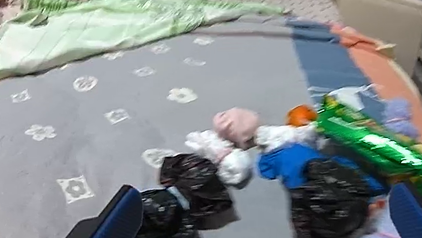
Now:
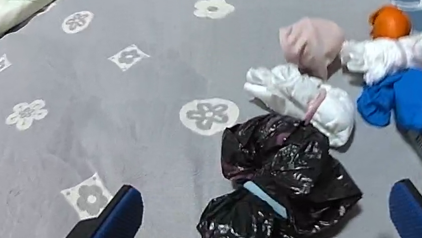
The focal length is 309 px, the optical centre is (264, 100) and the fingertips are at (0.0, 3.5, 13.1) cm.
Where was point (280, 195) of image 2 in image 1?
[187, 194]
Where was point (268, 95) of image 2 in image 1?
[197, 148]
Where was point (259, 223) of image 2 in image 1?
[169, 204]
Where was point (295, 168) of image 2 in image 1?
[196, 178]
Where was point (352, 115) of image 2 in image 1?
[247, 167]
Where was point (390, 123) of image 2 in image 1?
[277, 178]
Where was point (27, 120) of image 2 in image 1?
[41, 136]
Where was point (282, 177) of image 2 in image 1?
[187, 181]
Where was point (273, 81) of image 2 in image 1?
[201, 138]
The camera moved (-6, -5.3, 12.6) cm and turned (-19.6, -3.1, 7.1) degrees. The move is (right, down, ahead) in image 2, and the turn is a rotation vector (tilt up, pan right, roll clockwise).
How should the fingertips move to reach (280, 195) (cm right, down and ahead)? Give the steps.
Same point in image 1: (187, 194)
Lens distortion: small
Corrected for the turn = (187, 194) rotated by (19.6, 3.1, -7.1) degrees = (213, 93)
Disparity in y = 93 - 195 = -102 px
Pixels from centre = 93 - 100 = -7 px
Depth = (focal length × move down - pixels from centre × move ahead) / disparity = (309 × (-5.3) - (-7) × 12.6) / (-102) = (-1637.7 - (-88.2)) / (-102) = -1549.5 / (-102) = 15.2 cm
Right of the camera = (x - centre x) × depth / focal length = (280 - 264) × 15.2 / 309 = 0.8 cm
Down from the camera = (y - centre y) × depth / focal length = (195 - 100) × 15.2 / 309 = 4.7 cm
From the fingertips = (right, down, depth) - fingertips = (0.8, 4.7, 15.2) - (0.0, 3.5, 13.1) = (0.8, 1.2, 2.1) cm
Between the fingers? no
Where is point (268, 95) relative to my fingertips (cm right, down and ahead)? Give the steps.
Same point in image 1: (197, 148)
Lens distortion: small
Corrected for the turn = (197, 148) rotated by (19.6, 3.1, -7.1) degrees = (214, 48)
Disparity in x = 214 - 268 = -54 px
Pixels from centre = 214 - 264 = -50 px
Depth = (focal length × move right - pixels from centre × move ahead) / disparity = (309 × (-6) - (-50) × 12.6) / (-54) = (-1854 - (-630)) / (-54) = -1224 / (-54) = 22.7 cm
Right of the camera = (x - centre x) × depth / focal length = (268 - 264) × 22.7 / 309 = 0.3 cm
Down from the camera = (y - centre y) × depth / focal length = (95 - 100) × 22.7 / 309 = -0.4 cm
From the fingertips = (right, down, depth) - fingertips = (0.3, -0.4, 22.7) - (0.0, 3.5, 13.1) = (0.3, -3.9, 9.6) cm
Between the fingers? no
